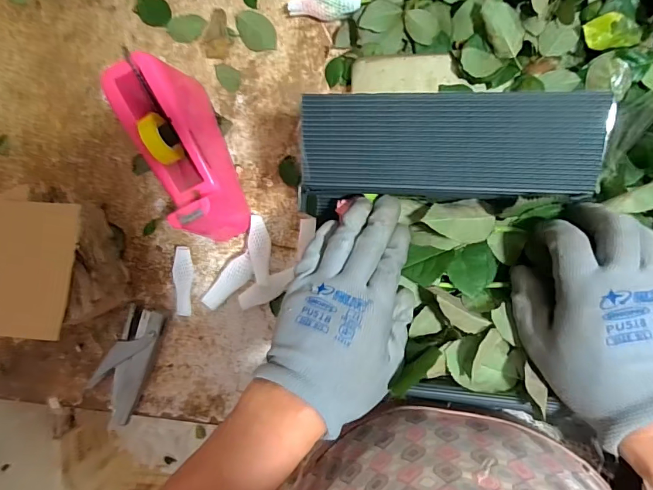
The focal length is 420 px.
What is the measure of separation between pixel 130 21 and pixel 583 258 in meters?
0.568

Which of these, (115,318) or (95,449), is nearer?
(115,318)

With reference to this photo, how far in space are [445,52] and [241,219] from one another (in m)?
0.298

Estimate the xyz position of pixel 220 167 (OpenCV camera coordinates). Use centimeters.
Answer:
(-12.2, -8.9, 47.1)

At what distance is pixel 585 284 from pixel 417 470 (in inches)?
6.45

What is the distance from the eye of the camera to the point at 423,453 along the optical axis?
0.289 meters

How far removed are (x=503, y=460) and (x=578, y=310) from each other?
0.369 ft

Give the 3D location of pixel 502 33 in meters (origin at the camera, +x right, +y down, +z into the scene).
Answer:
(0.174, -0.210, 0.418)

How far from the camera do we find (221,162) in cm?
47.7

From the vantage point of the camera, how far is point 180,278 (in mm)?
500

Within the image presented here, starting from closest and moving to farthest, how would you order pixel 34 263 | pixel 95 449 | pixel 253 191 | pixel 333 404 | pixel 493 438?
pixel 333 404 → pixel 493 438 → pixel 34 263 → pixel 253 191 → pixel 95 449

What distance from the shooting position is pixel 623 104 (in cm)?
41.8

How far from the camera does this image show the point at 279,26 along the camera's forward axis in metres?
0.500

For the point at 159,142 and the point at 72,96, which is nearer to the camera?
the point at 159,142

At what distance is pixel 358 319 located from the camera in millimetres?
282

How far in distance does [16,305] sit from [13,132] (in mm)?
296

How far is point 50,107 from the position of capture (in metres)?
0.544

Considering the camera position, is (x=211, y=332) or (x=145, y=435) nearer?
(x=211, y=332)

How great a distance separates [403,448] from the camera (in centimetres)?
30.1

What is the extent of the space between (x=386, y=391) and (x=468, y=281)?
0.116 metres

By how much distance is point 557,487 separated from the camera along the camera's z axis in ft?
0.886

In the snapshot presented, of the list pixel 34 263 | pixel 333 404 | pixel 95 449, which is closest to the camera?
pixel 333 404

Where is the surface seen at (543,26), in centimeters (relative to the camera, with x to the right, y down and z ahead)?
(22.2, -22.4, 43.4)
